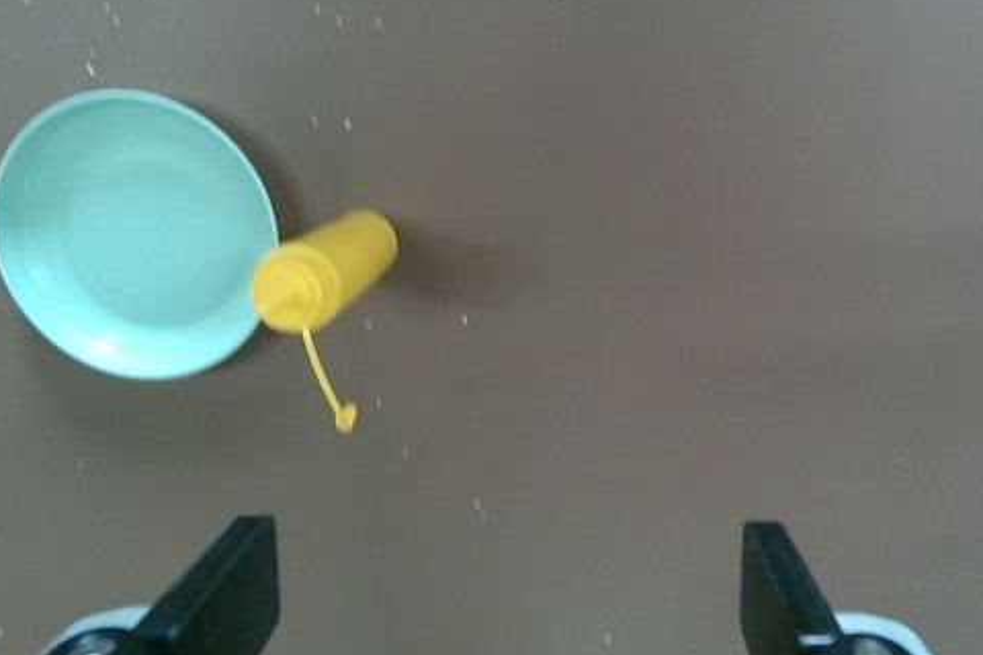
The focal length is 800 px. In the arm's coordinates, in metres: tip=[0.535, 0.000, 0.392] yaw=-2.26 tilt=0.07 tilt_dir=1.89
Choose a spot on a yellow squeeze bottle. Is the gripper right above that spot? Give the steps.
Yellow squeeze bottle: pixel (316, 273)
Going straight down, the gripper lands at: (570, 238)
Error right in the image ≈ -0.130 m
Error up in the image ≈ 0.004 m
Image right, in the arm's axes = (cos(yaw), sin(yaw)) = (cos(-2.26), sin(-2.26)) = (-0.636, -0.772)
Image up, in the arm's axes = (-sin(yaw), cos(yaw)) = (0.772, -0.636)
Move = error right × image right + error up × image up = -0.130 × (-0.636, -0.772) + 0.004 × (0.772, -0.636) = (0.086, 0.098) m
Target = tip + move = (0.535, 0.000) + (0.086, 0.098) = (0.621, 0.098) m
Length of the move = √(0.086² + 0.098²) = 0.130 m
Lined up (within 0.02 m)? 0.130 ≥ 0.02, so no
